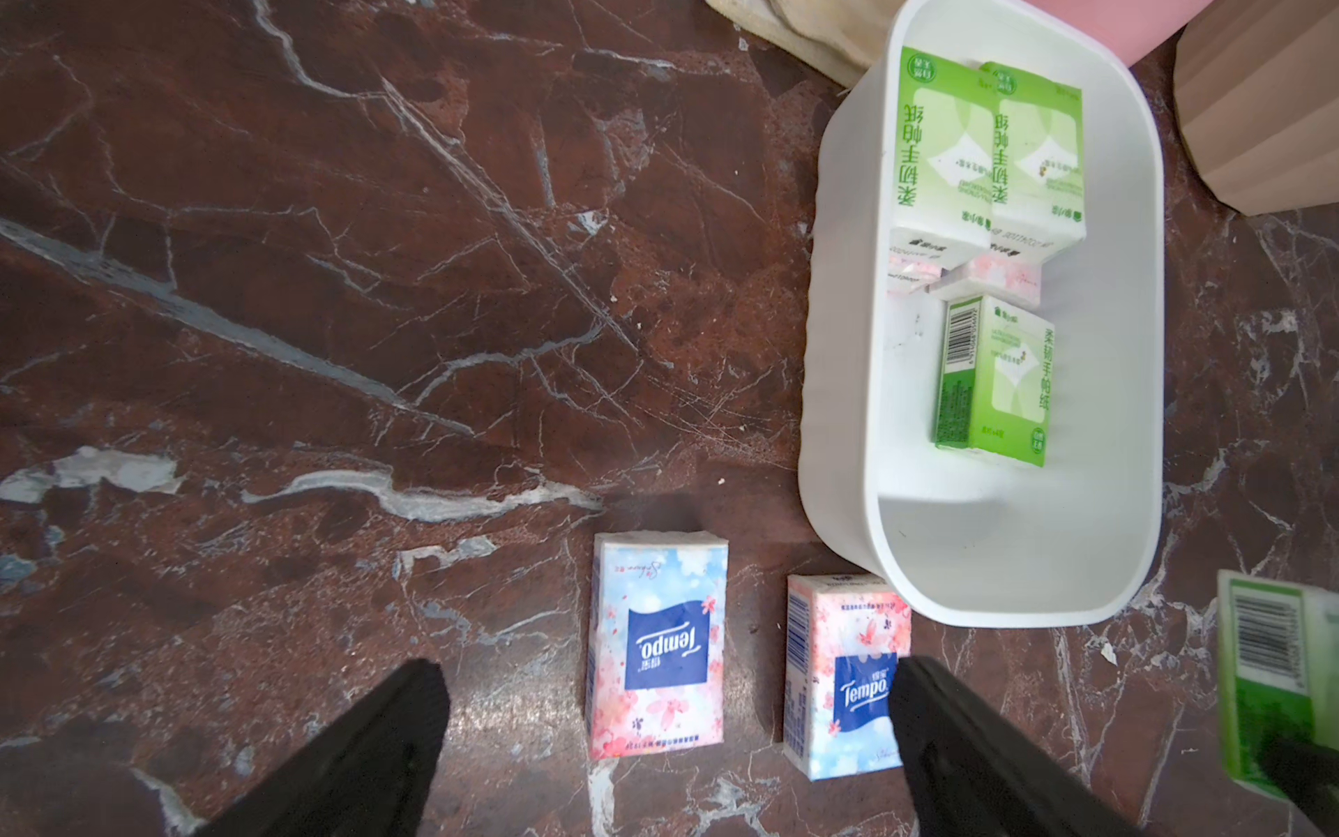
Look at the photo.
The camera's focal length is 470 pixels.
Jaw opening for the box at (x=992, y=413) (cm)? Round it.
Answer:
6 centimeters
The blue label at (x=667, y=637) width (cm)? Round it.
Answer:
3 centimeters
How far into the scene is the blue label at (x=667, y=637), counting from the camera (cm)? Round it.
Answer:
18 centimeters
